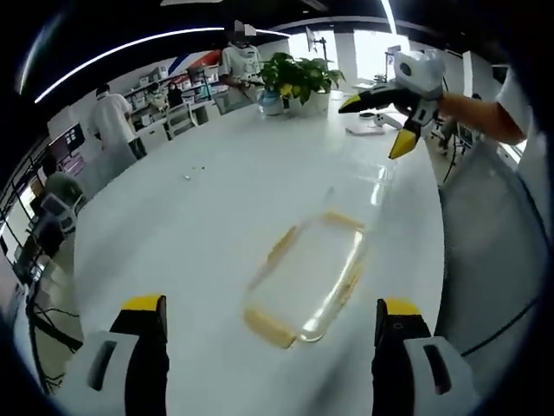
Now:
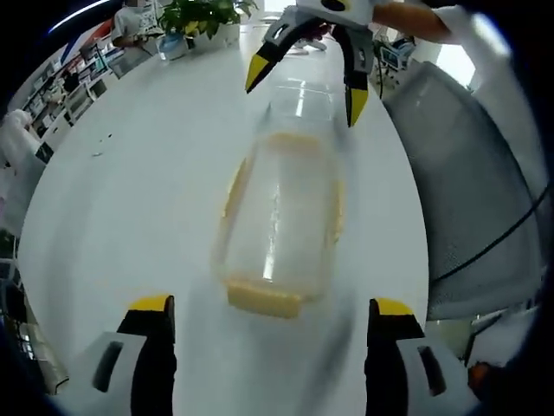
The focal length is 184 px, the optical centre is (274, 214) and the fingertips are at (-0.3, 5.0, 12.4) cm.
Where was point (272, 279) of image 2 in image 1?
[280, 315]
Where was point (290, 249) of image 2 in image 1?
[303, 299]
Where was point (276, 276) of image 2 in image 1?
[284, 313]
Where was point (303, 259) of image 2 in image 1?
[311, 306]
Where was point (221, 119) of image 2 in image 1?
[293, 186]
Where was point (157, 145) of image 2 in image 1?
[237, 189]
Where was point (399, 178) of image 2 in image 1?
[429, 263]
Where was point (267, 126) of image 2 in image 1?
[325, 204]
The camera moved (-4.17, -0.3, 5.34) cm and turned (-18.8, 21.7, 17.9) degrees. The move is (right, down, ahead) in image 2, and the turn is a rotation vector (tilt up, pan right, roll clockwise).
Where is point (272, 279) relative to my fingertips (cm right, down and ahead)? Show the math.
Match in image 1: (280, 315)
Lens distortion: too large to triangulate
Estimated depth ≈ 15.9 cm
Right of the camera ≈ -0.1 cm
Down from the camera ≈ 5.9 cm
From the fingertips = (right, down, depth) - fingertips = (-0.1, 5.9, 15.9) - (-0.3, 5.0, 12.4) = (0.2, 0.9, 3.5) cm
Between the fingers? no
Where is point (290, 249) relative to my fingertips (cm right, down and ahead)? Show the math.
Match in image 1: (303, 299)
Lens distortion: too large to triangulate
Estimated depth ≈ 17.1 cm
Right of the camera = (x - centre x) * depth / focal length = (290 - 274) * 17.1 / 184 = 1.5 cm
Down from the camera = (y - centre y) * depth / focal length = (249 - 214) * 17.1 / 184 = 3.3 cm
From the fingertips = (right, down, depth) - fingertips = (1.5, 3.3, 17.1) - (-0.3, 5.0, 12.4) = (1.8, -1.7, 4.7) cm
Between the fingers? no
